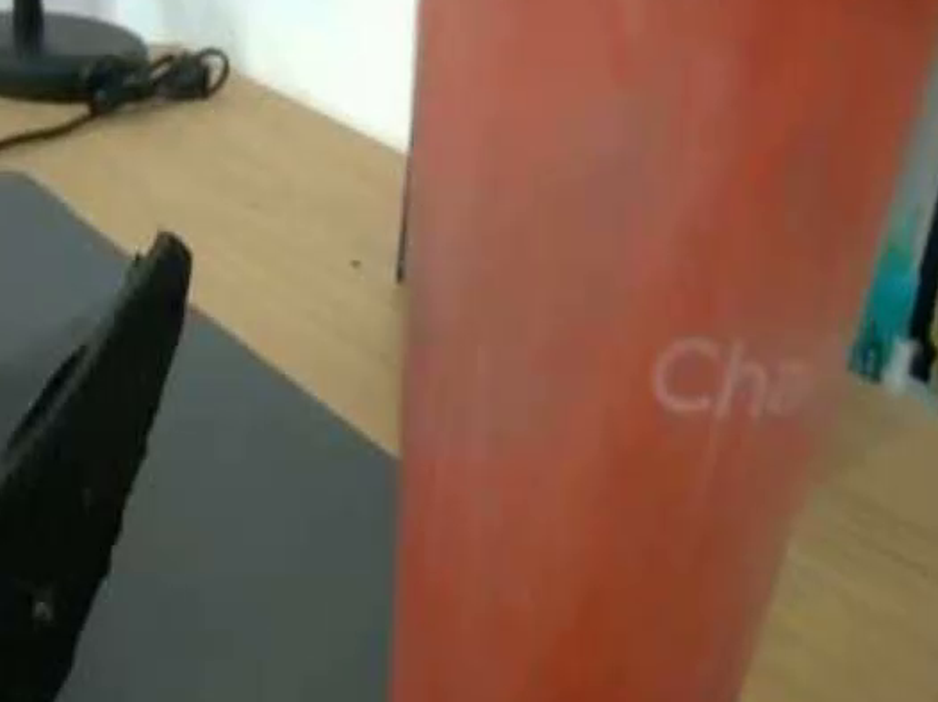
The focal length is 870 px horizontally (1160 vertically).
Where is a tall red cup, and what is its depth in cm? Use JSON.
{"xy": [669, 91], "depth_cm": 10.4}
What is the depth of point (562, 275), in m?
0.115
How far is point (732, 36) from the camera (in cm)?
10.0
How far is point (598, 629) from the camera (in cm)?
12.7
